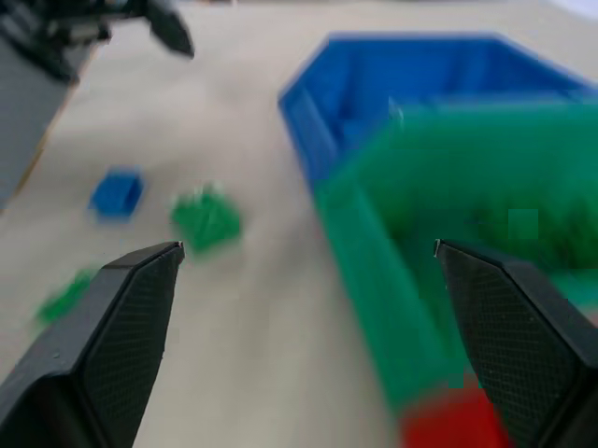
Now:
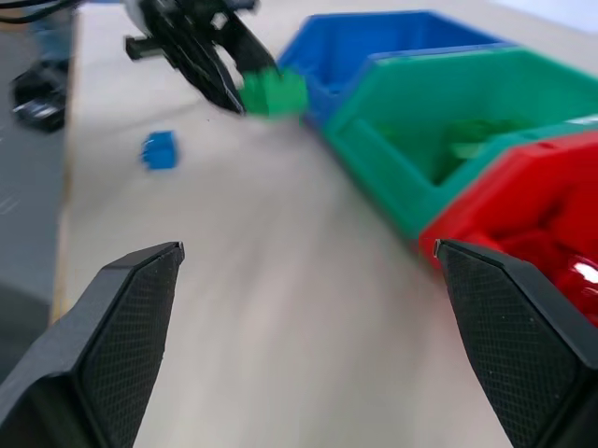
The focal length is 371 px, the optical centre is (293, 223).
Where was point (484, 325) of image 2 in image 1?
on the gripper
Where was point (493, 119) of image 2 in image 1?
[564, 203]
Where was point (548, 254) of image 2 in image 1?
out of view
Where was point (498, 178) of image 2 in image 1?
hidden
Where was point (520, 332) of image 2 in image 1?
on the gripper
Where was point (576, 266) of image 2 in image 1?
out of view
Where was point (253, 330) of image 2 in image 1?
out of view
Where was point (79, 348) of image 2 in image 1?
on the gripper
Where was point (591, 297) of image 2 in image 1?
out of view
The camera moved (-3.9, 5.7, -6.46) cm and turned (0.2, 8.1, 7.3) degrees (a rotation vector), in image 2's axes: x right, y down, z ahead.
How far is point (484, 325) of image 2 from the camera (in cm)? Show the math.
In image 1: it moves with the camera, so can't triangulate
Depth ≈ 7.9 cm
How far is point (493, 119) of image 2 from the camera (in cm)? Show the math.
In image 1: (564, 203)
Lens distortion: small
Corrected for the turn = (564, 203) rotated by (-0.2, -8.1, -7.3) degrees = (487, 178)
Shift in y = 178 - 119 = 59 px
Pixels from centre = 178 - 223 = -45 px
Depth = (focal length * move down - pixels from centre * move ahead) / shift = (371 * 5.7 - (-45) * (-6.46)) / 59 = (2114.7 - 290.7) / 59 = 1824 / 59 = 30.9 cm
